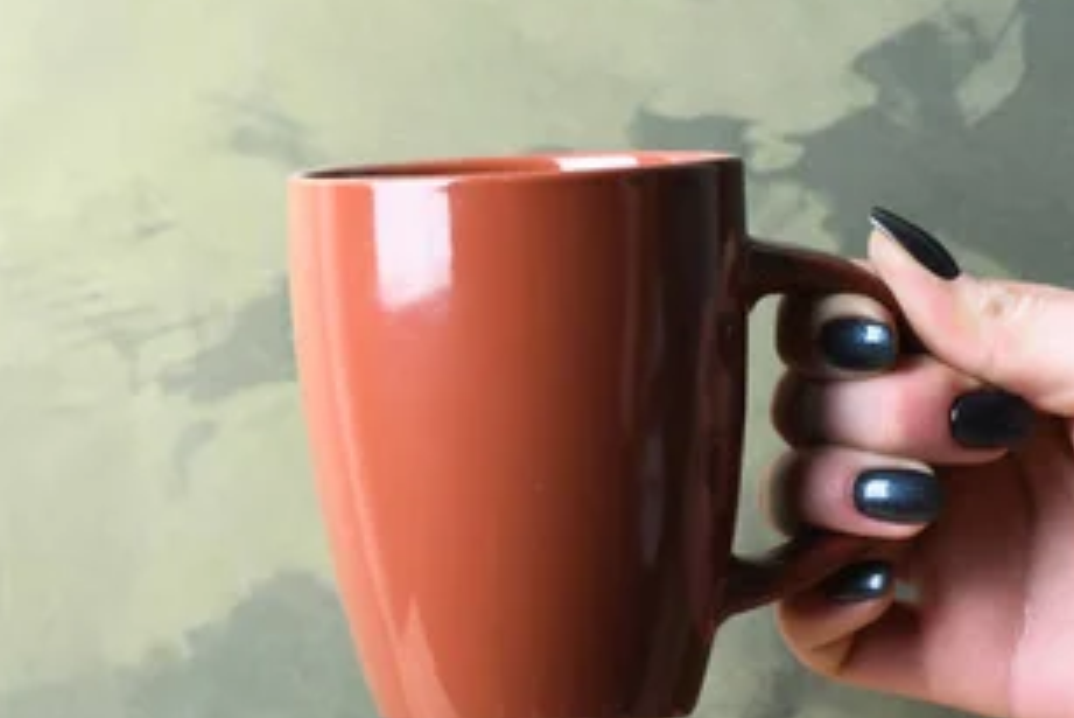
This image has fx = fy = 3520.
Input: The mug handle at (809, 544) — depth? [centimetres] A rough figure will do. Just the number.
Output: 69
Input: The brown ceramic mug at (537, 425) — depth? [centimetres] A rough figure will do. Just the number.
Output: 63
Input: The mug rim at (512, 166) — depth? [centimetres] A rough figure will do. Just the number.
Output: 69
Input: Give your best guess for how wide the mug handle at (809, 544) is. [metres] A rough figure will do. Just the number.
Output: 0.03
